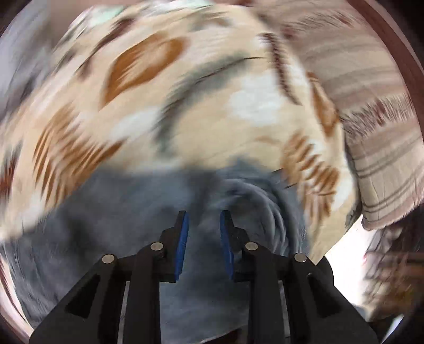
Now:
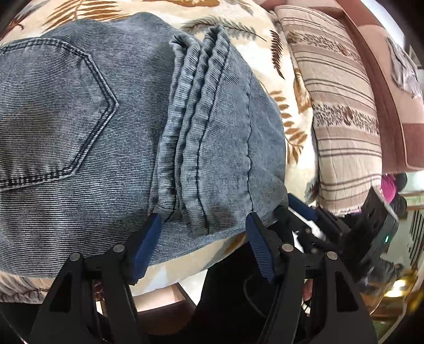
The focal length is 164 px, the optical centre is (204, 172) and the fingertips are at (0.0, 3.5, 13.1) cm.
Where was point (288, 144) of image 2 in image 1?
[318, 197]
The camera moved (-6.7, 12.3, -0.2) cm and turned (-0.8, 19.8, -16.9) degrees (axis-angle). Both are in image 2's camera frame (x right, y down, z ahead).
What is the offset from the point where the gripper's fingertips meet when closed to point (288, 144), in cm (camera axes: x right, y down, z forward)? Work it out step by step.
Same point in image 1: (318, 197)
Lens distortion: too large to triangulate
Depth by eye ~ 25.0 cm
Right of the camera ~ 14.4 cm
Down from the camera ~ -4.9 cm
From the fingertips = (right, down, depth) - fingertips = (14.4, -4.9, 25.0) - (0.0, 3.5, 13.1) = (14.4, -8.4, 11.9) cm
If I closed now, would that point be between the fingertips? no
